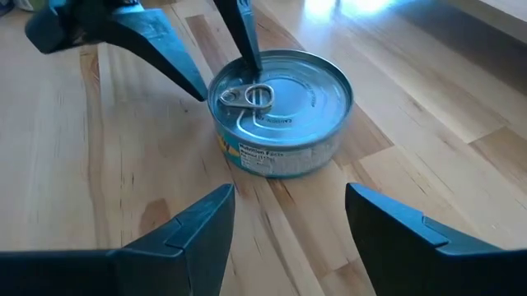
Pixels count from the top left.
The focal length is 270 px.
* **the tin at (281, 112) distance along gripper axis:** 6 centimetres
